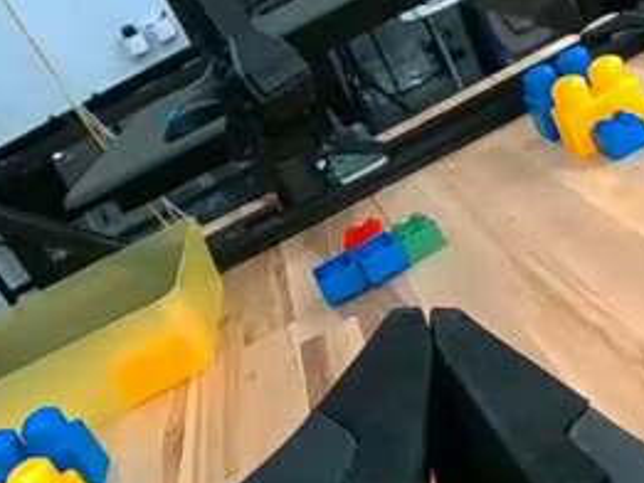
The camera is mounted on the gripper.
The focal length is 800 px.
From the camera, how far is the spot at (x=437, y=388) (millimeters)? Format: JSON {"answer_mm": 86}
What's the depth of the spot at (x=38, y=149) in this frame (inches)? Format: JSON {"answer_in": 137.8}
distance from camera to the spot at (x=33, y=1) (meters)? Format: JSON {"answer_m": 3.307}
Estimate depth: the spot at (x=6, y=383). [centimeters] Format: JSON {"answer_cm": 58.4}
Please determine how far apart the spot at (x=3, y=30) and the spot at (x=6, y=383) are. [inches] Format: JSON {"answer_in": 121.6}
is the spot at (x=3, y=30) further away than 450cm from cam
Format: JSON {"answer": false}
